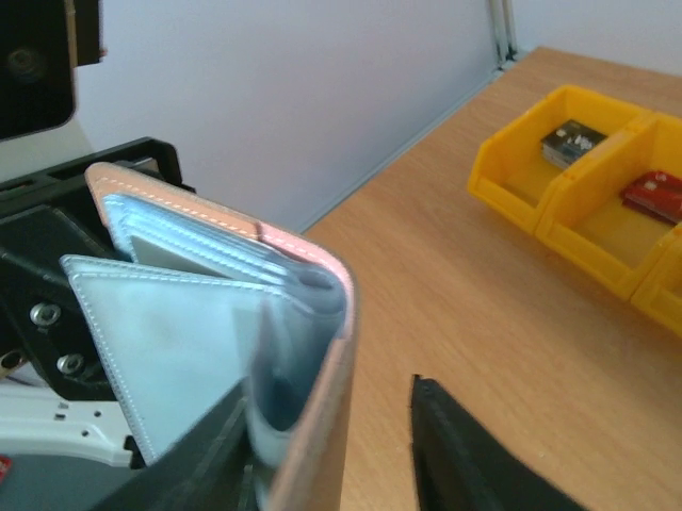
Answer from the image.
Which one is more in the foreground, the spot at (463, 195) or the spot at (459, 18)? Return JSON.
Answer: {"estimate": "spot at (463, 195)"}
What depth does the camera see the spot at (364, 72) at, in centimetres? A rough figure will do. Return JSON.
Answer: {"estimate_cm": 68}
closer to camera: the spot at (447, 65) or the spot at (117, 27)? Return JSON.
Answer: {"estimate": "spot at (117, 27)"}
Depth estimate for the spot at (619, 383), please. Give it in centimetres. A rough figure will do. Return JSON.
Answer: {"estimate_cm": 39}
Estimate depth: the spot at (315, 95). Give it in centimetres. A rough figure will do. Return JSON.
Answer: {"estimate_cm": 66}
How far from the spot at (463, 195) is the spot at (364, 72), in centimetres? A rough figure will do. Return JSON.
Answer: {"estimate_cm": 26}
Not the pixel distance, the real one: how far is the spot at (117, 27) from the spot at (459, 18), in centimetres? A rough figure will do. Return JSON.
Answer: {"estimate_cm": 54}
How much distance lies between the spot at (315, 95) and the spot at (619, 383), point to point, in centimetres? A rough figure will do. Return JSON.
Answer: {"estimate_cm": 55}
